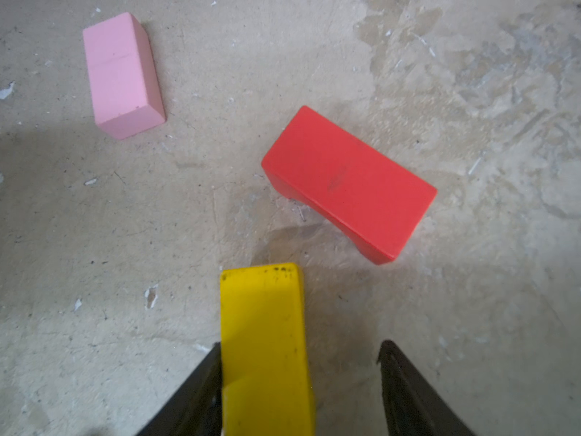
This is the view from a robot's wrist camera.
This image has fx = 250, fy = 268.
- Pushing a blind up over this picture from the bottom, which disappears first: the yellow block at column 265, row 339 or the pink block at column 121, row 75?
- the yellow block
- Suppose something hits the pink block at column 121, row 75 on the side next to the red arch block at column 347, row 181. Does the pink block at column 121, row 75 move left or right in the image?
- left
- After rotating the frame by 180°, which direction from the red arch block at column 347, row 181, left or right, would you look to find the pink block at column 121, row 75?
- right
